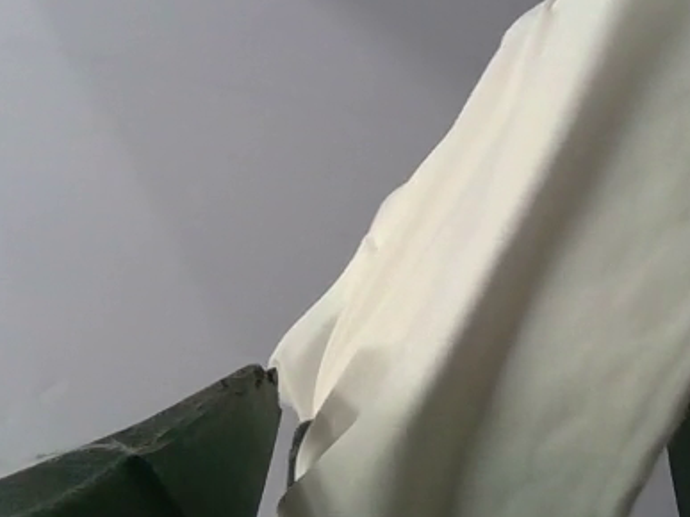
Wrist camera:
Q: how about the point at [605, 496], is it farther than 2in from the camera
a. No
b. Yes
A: b
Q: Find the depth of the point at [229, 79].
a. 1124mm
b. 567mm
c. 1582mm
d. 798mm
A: d
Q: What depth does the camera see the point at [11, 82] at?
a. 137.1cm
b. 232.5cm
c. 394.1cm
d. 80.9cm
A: d
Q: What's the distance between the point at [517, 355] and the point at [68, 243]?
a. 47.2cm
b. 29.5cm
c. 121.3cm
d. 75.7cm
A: d
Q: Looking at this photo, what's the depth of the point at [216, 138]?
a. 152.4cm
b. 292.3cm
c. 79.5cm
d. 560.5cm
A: c
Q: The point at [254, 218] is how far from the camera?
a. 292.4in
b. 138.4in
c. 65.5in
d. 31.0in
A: d
